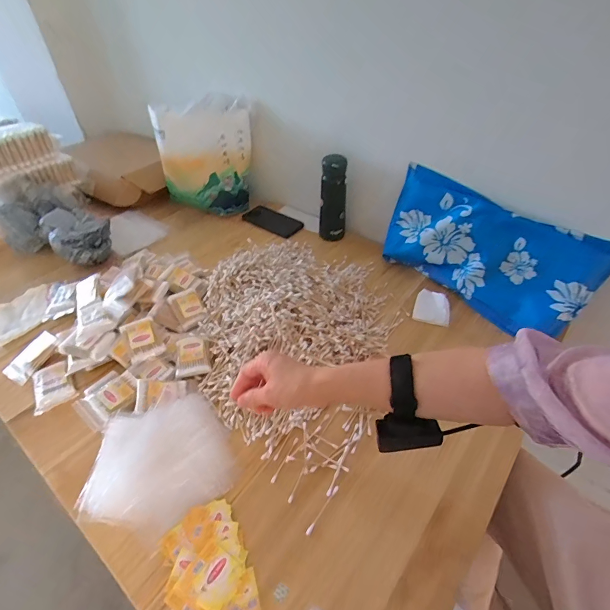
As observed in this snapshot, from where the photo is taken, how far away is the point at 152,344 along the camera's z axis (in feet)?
1.98

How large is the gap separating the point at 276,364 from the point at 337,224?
450 mm

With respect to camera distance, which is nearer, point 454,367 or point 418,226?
point 454,367

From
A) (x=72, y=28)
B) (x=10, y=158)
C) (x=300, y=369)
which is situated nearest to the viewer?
(x=300, y=369)

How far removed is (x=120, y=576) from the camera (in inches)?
16.30

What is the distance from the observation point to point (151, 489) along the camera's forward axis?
0.46 meters

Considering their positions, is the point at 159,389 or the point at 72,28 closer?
the point at 159,389

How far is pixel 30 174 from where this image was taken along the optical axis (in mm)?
854

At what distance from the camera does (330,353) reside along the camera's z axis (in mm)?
585

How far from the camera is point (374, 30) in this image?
1.828 ft

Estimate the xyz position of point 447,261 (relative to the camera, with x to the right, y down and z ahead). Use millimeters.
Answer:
(259, -79, 673)

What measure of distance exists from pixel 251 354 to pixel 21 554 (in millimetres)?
814

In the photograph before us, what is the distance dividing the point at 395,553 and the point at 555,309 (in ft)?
1.54

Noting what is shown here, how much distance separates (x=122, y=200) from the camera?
92.1cm

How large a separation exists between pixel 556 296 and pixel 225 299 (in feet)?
1.79

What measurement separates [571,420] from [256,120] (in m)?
0.81

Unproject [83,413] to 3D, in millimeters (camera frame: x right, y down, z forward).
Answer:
(-324, 159, 530)

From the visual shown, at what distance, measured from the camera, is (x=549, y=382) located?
0.989 feet

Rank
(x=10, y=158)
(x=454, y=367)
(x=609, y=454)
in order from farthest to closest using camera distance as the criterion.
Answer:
(x=10, y=158) → (x=454, y=367) → (x=609, y=454)

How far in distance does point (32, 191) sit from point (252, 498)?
0.81 meters

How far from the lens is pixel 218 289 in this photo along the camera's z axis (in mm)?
672

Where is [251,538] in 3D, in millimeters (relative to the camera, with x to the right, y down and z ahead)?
(-65, 280, 436)

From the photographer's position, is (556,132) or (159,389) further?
(159,389)
